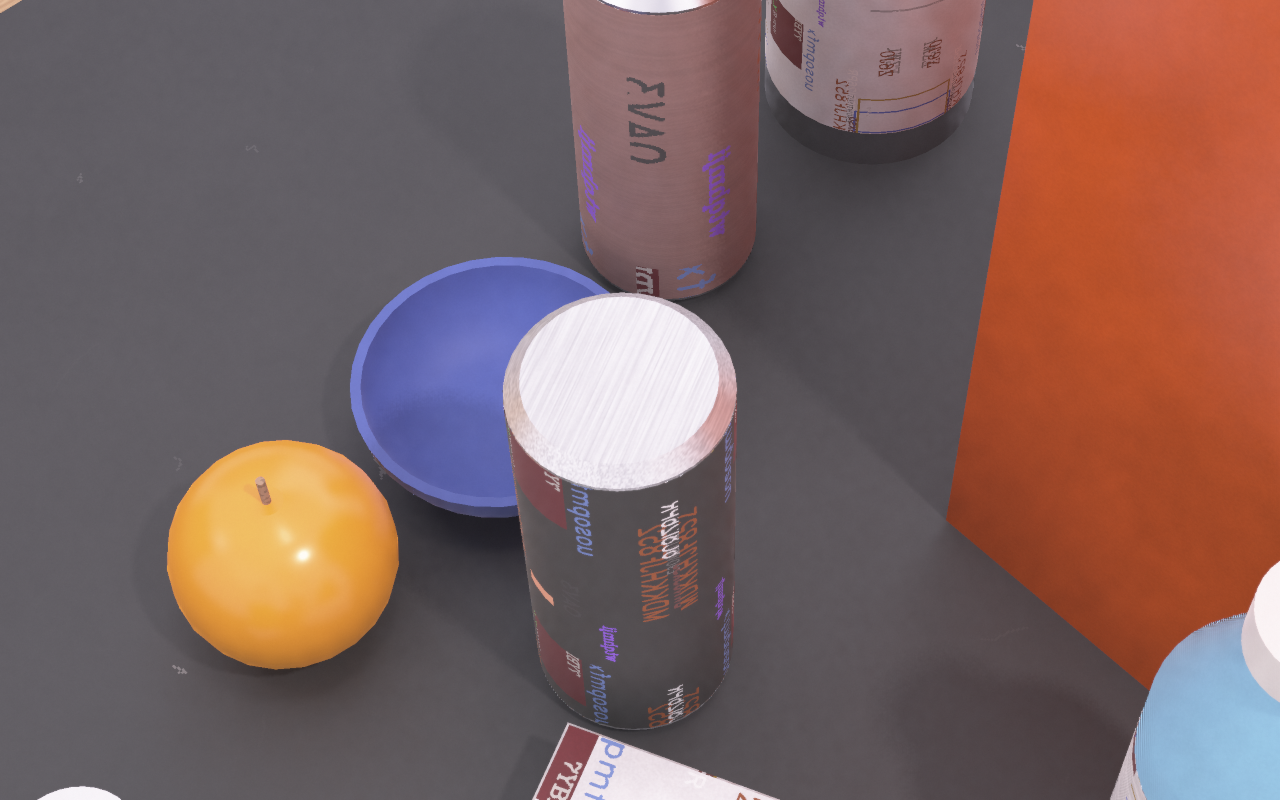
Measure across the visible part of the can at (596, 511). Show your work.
Real size ≈ 5.1 cm
Edge pixels: (518, 511), (734, 511)
Size in the image = 734 - 518 = 216 px
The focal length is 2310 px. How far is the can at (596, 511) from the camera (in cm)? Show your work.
Distance from the camera = focal length * real size / size in the image = 2310 * 5.1 / 216 = 54.5 cm
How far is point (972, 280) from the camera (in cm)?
69.5
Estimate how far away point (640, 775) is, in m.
0.580
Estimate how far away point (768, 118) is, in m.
0.732
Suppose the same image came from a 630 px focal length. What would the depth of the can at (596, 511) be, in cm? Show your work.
Distance from the camera = focal length * real size / size in the image = 630 * 5.1 / 216 = 14.9 cm
